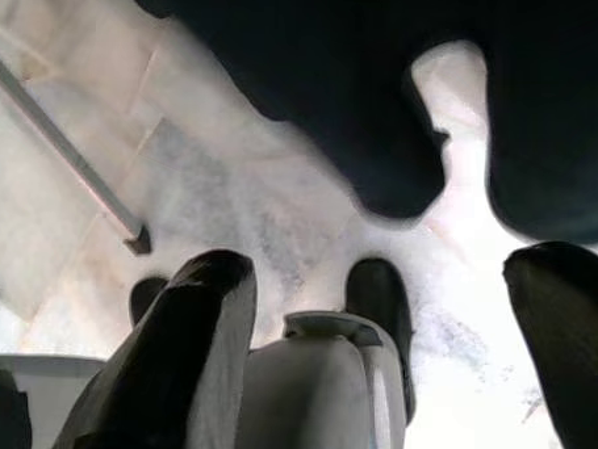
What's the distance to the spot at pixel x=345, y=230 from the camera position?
627 millimetres
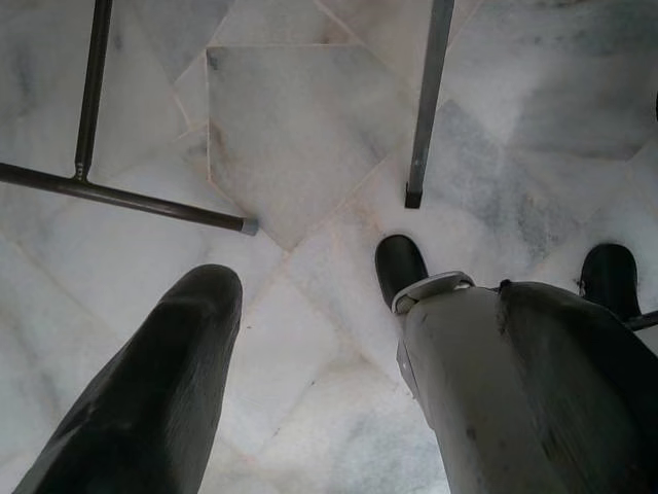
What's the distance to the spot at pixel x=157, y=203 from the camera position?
548 millimetres
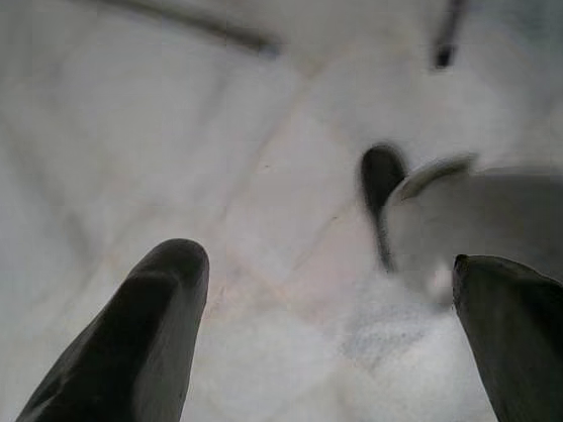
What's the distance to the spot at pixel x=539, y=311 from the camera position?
68 millimetres
